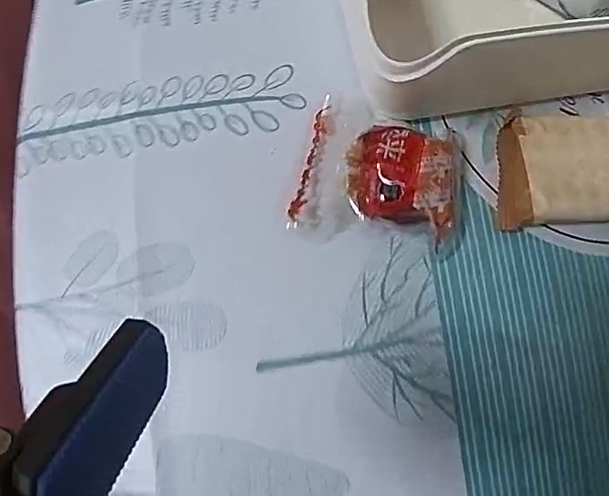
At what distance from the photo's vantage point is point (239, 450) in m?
0.242

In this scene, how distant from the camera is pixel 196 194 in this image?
0.267m

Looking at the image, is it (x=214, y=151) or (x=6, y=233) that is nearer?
(x=214, y=151)

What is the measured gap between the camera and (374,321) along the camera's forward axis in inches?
9.95

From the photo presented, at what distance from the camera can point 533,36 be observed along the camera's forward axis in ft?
0.622

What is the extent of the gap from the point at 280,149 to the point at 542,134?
0.425ft

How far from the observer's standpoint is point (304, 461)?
24.0 centimetres

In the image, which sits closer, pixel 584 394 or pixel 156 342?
pixel 156 342

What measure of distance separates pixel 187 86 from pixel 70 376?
6.19 inches

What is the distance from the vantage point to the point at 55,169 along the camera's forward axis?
27.2cm

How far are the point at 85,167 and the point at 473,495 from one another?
246mm

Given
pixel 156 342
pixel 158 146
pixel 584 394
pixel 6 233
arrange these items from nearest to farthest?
1. pixel 156 342
2. pixel 584 394
3. pixel 158 146
4. pixel 6 233

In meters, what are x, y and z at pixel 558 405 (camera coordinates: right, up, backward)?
(0.118, -0.078, -0.241)

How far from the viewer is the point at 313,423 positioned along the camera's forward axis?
24.4 cm

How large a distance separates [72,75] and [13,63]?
0.993ft

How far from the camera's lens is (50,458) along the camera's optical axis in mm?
74

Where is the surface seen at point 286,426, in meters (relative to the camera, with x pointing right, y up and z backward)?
(-0.010, -0.080, -0.244)

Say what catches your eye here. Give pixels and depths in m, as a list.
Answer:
- red snack (401, 179): 0.234 m
- beige cracker pack (601, 169): 0.246 m
- table (204, 191): 0.267 m
- white bin (569, 63): 0.221 m
